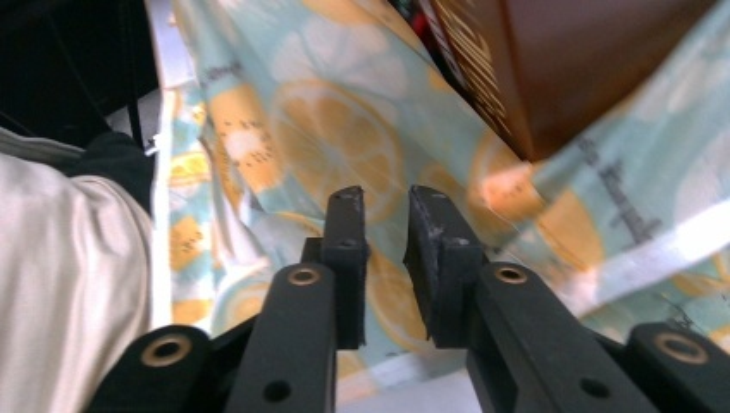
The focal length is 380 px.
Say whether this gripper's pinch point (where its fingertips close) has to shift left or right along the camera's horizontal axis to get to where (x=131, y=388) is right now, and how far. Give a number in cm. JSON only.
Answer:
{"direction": "left", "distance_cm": 4.0}

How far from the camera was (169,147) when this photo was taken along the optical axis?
0.218 m

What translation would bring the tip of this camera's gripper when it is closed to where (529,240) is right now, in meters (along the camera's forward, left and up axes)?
(-0.004, -0.039, -0.003)

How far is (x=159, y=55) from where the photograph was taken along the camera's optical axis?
0.303 meters

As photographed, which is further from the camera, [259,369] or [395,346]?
[395,346]

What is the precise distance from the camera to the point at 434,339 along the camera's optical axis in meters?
0.081

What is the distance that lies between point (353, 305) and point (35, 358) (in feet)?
0.652

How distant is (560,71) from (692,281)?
7.5 cm

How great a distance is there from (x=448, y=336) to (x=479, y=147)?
72mm

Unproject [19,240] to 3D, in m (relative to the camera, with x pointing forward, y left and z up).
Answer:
(0.204, 0.189, -0.019)

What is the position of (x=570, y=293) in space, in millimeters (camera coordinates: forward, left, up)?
(100, -56, -23)

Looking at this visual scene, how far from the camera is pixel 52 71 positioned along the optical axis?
15.78 inches

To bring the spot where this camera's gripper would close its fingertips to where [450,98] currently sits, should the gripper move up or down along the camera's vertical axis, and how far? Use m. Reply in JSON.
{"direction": "up", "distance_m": 0.044}

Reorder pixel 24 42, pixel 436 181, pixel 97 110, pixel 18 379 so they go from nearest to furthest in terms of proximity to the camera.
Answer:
1. pixel 436 181
2. pixel 18 379
3. pixel 24 42
4. pixel 97 110

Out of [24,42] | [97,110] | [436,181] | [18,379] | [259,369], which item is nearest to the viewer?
[259,369]

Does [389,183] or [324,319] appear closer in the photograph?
[324,319]

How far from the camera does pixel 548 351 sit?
0.054 m

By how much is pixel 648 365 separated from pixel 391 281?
3.10 inches

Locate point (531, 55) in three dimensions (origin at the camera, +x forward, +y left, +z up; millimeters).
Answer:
(85, -38, 34)

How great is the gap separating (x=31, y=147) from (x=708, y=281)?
474 mm

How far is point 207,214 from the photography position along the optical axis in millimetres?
188

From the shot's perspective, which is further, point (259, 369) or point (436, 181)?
point (436, 181)

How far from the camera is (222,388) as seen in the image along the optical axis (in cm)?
6.2

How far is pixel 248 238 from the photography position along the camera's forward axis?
0.542 ft

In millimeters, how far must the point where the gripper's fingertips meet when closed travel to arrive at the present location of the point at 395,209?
20

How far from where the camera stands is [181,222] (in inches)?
7.35
